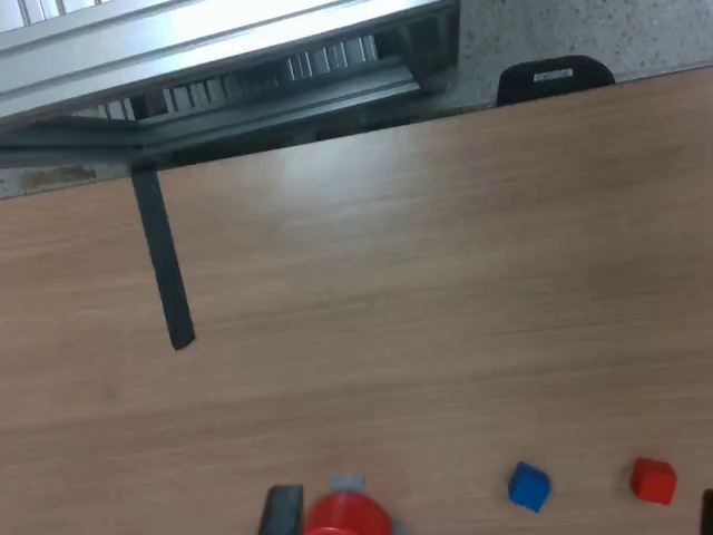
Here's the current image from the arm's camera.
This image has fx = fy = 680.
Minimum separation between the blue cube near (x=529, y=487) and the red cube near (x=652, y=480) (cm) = 6.5
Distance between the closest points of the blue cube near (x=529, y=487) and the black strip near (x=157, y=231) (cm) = 29.8
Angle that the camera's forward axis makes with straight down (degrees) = 13
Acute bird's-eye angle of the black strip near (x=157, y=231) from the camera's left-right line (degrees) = 79
